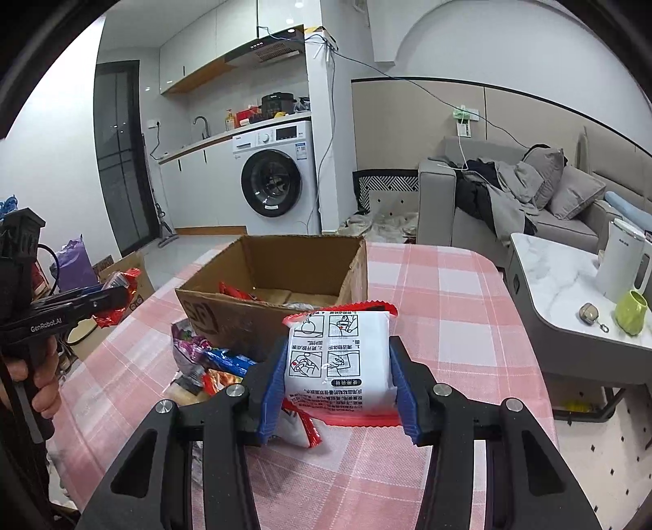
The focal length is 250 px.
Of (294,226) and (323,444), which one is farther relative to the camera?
(294,226)

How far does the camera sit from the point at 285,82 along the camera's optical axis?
5.859ft

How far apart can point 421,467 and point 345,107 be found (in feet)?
7.01

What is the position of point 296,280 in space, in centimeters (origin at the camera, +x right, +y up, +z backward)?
(-7.2, 0.3, -43.3)

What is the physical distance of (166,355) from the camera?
12.84 inches

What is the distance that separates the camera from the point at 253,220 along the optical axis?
209.1 centimetres

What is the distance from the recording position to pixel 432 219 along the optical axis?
1.37 metres

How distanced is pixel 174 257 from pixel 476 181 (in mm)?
2585

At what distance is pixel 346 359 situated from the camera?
10.0 cm

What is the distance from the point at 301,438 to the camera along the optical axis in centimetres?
21.1

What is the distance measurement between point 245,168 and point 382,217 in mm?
1300

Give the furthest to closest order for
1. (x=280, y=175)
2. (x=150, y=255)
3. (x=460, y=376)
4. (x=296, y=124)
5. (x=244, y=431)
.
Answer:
(x=150, y=255) > (x=280, y=175) > (x=296, y=124) > (x=460, y=376) > (x=244, y=431)

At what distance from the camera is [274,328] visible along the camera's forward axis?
25.3 centimetres

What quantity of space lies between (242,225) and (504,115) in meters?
2.63

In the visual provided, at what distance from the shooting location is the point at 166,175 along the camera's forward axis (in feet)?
7.15

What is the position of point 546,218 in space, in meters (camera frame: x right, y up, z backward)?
(1.444, 0.441, -1.231)

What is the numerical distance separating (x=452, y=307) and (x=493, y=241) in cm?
122.0

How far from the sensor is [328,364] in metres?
0.10

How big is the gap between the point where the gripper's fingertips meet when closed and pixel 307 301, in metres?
0.30

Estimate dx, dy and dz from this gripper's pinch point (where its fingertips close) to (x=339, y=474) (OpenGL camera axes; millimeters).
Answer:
(1, -149, -60)

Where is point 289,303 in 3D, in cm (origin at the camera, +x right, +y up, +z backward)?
(-8.2, -3.6, -42.2)

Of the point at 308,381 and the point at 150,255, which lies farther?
the point at 150,255

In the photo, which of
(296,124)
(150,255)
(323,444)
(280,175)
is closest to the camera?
(323,444)

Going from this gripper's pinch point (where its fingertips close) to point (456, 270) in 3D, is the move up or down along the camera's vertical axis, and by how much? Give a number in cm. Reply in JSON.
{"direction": "up", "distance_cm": 6.1}

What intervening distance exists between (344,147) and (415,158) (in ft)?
2.20

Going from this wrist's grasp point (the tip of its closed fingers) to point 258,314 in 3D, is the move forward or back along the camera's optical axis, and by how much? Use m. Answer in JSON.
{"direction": "forward", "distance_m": 0.119}

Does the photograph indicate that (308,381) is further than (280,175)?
No
